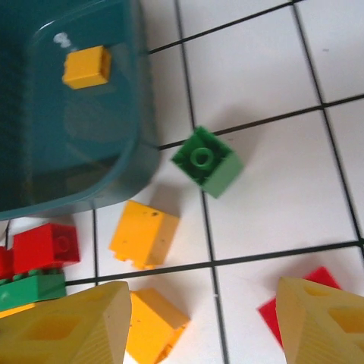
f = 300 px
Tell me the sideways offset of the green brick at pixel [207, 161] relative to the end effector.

Right: 0.006 meters

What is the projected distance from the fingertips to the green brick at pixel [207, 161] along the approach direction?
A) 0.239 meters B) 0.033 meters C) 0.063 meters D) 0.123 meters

D

